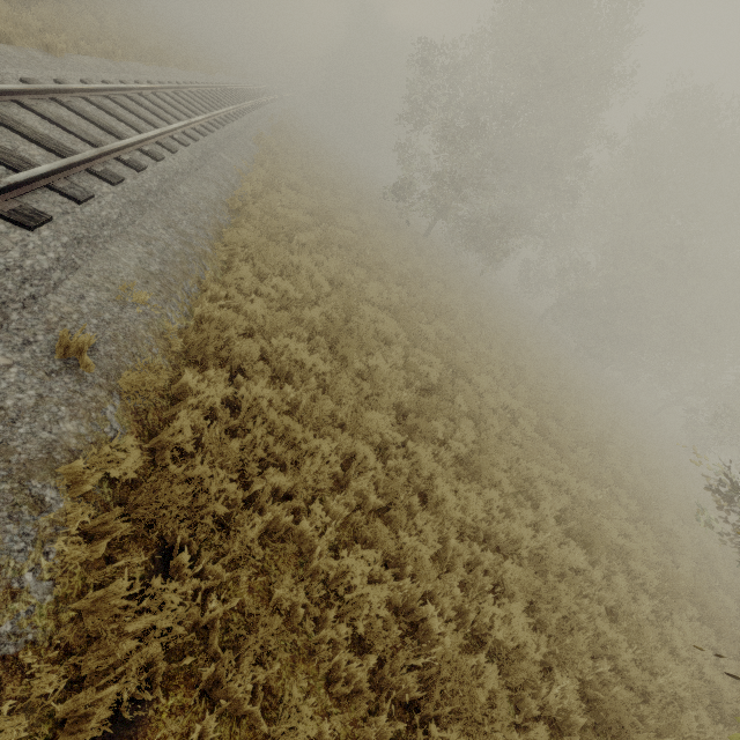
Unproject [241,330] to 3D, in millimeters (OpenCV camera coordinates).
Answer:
(-2093, -648, 6008)

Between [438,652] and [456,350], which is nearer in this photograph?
[438,652]

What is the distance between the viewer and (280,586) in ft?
11.8

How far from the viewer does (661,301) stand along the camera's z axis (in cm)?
2792

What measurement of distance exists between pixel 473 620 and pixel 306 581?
2.46 m

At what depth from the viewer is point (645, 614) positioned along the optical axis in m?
7.14

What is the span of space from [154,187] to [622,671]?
1147 cm

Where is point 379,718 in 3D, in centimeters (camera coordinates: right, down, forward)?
(9, 307, 326)

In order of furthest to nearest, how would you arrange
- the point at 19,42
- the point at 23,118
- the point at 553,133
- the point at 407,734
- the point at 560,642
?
1. the point at 553,133
2. the point at 19,42
3. the point at 23,118
4. the point at 560,642
5. the point at 407,734

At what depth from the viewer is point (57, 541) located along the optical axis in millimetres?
2752

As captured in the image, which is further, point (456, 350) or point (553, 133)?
point (553, 133)

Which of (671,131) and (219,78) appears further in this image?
(219,78)

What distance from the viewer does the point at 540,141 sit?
80.2ft

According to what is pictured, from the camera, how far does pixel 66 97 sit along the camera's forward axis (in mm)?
7676

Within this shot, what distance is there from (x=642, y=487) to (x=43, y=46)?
22.4 meters

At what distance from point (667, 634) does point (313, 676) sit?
797 cm

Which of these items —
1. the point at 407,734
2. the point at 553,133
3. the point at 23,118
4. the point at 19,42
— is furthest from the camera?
the point at 553,133

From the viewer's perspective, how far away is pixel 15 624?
2.34 m

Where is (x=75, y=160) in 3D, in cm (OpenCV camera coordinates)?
(-453, -323, 570)

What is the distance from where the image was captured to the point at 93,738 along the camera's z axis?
7.87 feet

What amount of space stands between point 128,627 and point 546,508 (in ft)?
24.1

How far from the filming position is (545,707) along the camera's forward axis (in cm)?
445
